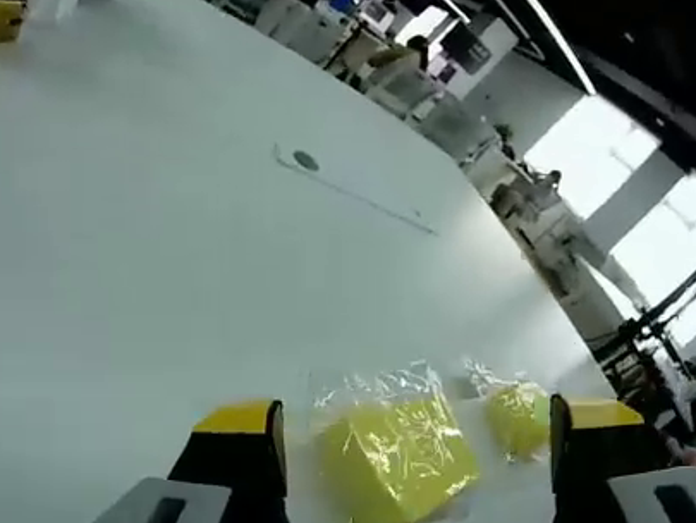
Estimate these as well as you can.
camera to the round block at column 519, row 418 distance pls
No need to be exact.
Roughly 11 inches.
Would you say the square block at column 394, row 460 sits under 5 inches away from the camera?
No.
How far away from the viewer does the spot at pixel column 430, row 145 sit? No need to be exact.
Close to 44 inches.
